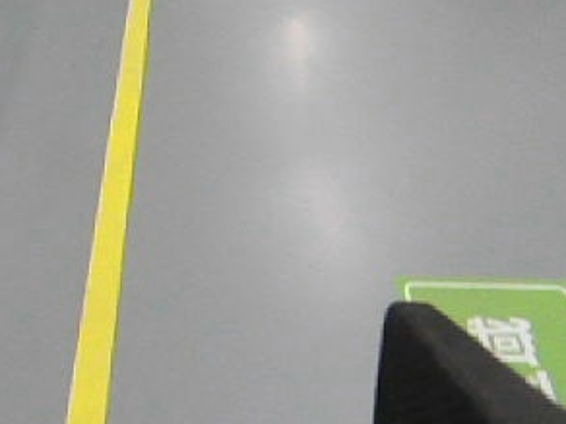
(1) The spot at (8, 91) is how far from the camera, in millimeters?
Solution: 2066 millimeters.
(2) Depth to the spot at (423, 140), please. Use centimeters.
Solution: Roughly 200.9 centimeters from the viewpoint.
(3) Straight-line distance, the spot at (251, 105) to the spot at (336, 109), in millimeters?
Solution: Straight line: 182 millimeters.
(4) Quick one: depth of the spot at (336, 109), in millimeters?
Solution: Approximately 2085 millimeters.
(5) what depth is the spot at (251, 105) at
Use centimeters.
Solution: 208.0 centimeters from the camera.
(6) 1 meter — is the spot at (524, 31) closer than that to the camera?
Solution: nope
